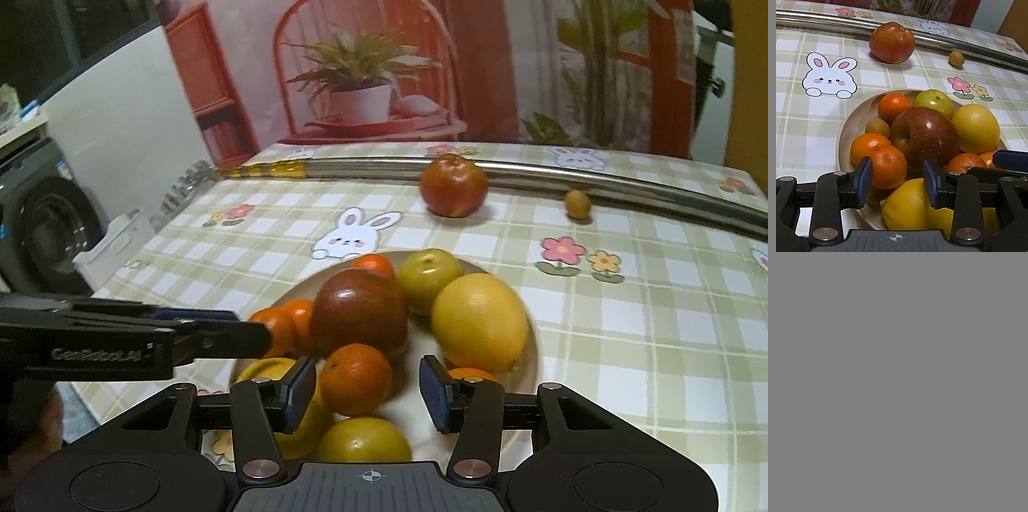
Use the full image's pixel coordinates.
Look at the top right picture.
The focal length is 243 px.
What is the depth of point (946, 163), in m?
0.20
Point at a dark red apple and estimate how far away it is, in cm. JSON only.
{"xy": [924, 134], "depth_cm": 20.0}
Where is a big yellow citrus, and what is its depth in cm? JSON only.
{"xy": [976, 129], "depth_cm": 24.1}
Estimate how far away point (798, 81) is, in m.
0.29
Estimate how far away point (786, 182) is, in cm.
9.6
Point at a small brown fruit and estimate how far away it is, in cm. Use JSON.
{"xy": [956, 58], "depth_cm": 41.2}
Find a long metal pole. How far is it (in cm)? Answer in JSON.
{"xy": [810, 22], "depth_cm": 36.8}
